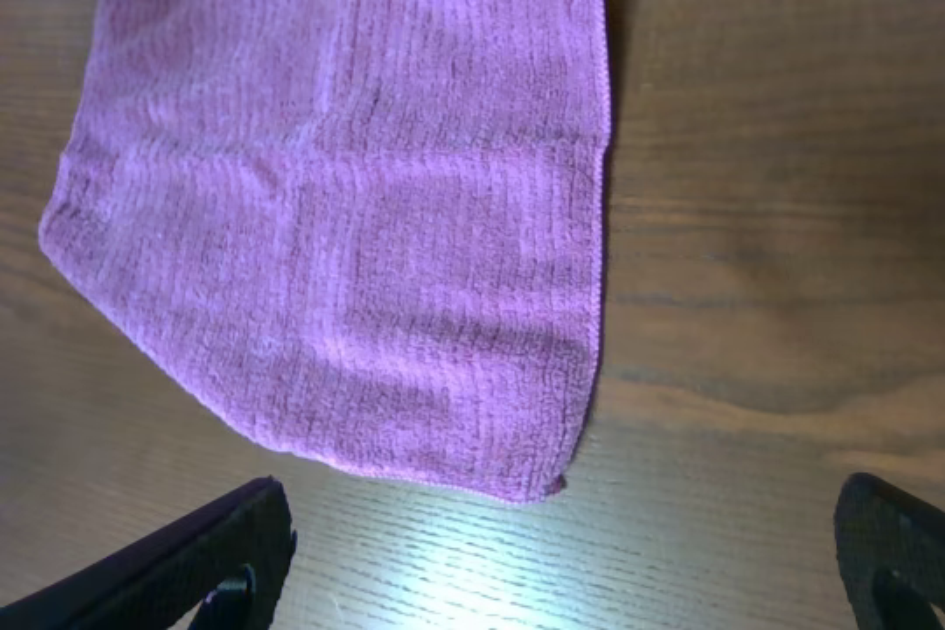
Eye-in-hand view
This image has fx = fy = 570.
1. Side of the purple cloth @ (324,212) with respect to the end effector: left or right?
left
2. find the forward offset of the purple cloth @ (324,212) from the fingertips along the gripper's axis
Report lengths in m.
0.180
